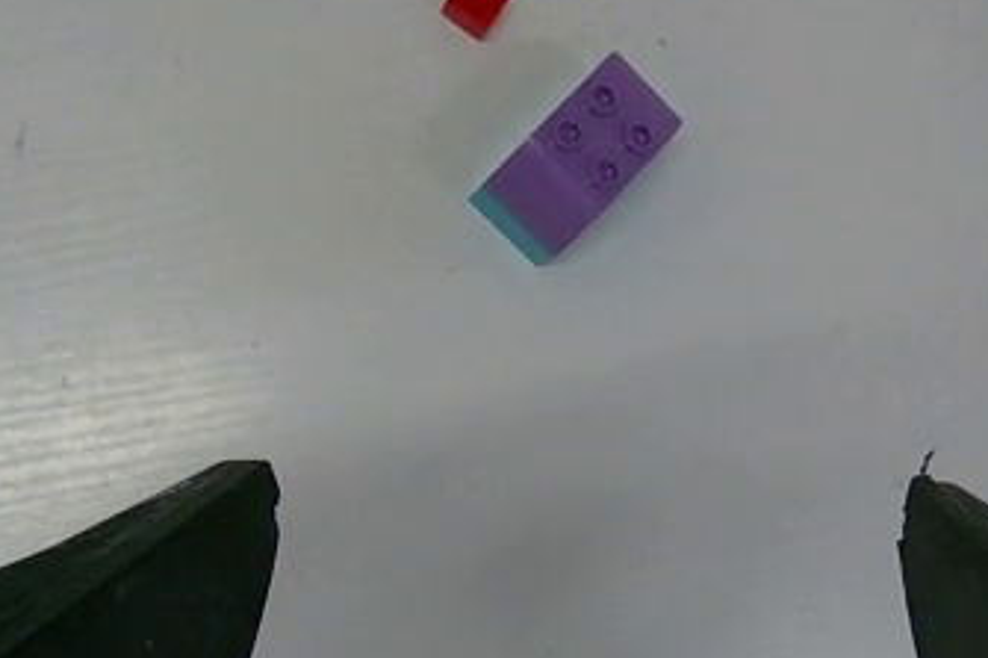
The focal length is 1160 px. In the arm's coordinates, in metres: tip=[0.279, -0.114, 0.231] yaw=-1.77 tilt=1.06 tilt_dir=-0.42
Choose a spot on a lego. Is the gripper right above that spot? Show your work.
Lego: at (611, 122)
Spot straight below the gripper: (356, 513)
Error right in the image ≈ 0.066 m
Error up in the image ≈ 0.117 m
Image right, in the arm's axes = (cos(yaw), sin(yaw)) = (cos(-1.77), sin(-1.77)) = (-0.198, -0.980)
Image up, in the arm's axes = (-sin(yaw), cos(yaw)) = (0.980, -0.198)
Move = error right × image right + error up × image up = 0.066 × (-0.198, -0.980) + 0.117 × (0.980, -0.198) = (0.102, -0.088) m
Goal = tip + move = (0.279, -0.114) + (0.102, -0.088) = (0.381, -0.202) m
Length of the move = √(0.102² + (-0.088)²) = 0.135 m
Lined up (within 0.02 m)? 0.135 ≥ 0.02, so no
